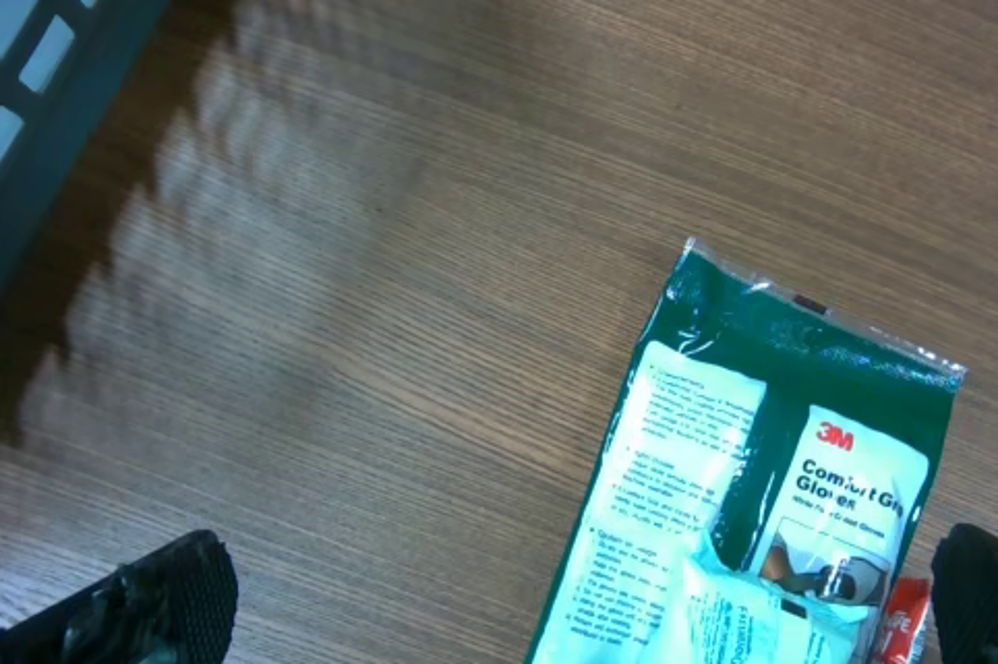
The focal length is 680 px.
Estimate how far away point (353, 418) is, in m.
0.271
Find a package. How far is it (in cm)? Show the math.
Pixel: (752, 516)
Edges: (595, 467), (899, 575)
Size in pixels = sqrt((899 - 595)^2 + (575 - 467)^2) = 323 px
Real size ≈ 12.9 cm
Distance from the camera = focal length * real size / size in pixels = 680 * 12.9 / 323 = 27.2 cm
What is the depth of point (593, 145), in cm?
30.1
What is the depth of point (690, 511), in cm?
26.0
